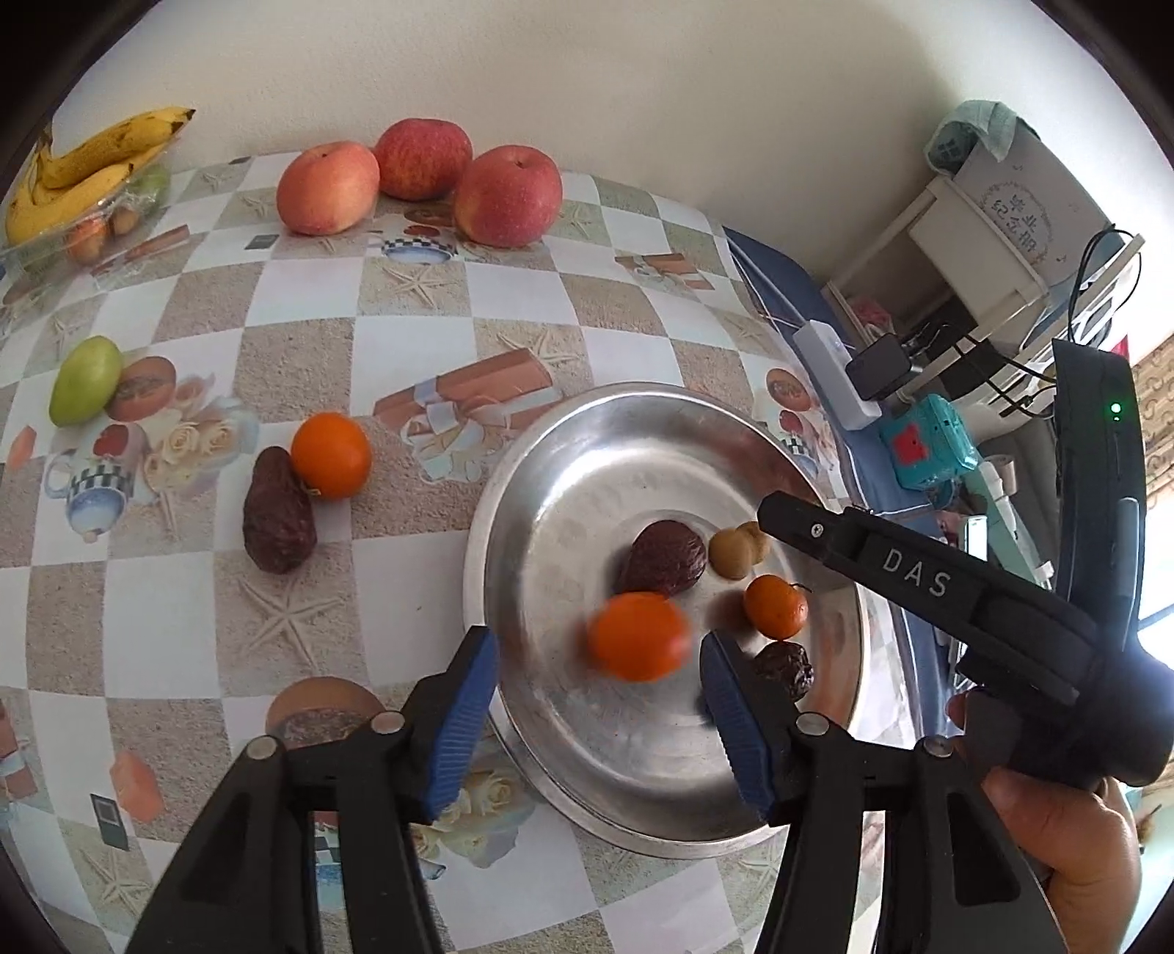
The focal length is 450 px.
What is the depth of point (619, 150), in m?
0.356
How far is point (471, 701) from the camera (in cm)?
8.9
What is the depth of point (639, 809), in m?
0.165
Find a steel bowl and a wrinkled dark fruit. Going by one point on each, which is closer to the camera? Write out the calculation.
Steel bowl: at (514, 470), depth ≈ 18.0 cm
Wrinkled dark fruit: at (665, 558), depth ≈ 20.1 cm
Comparison: 18.0 < 20.1
Closer: steel bowl
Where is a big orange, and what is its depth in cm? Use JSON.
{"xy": [637, 635], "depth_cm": 17.4}
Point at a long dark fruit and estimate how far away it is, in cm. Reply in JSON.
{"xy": [277, 514], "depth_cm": 13.7}
